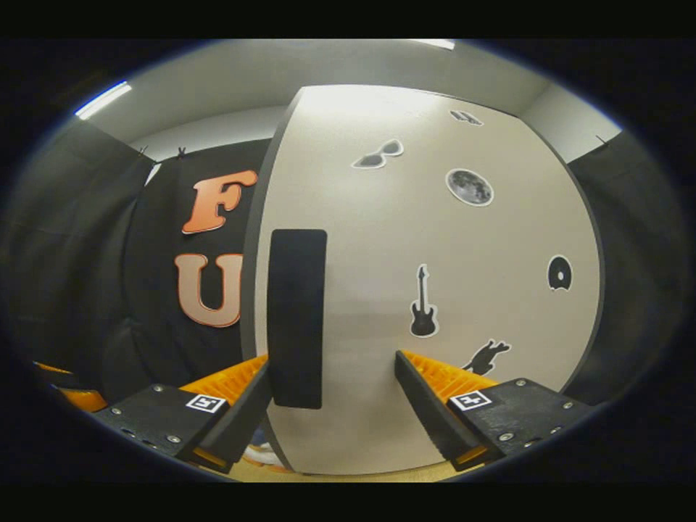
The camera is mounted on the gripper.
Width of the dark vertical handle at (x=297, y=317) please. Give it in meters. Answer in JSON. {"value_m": 0.03}
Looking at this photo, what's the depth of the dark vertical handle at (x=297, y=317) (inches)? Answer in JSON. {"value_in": 5}
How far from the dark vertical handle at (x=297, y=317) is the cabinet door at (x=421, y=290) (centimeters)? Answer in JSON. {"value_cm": 9}
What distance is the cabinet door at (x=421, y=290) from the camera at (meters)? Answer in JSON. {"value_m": 0.16}
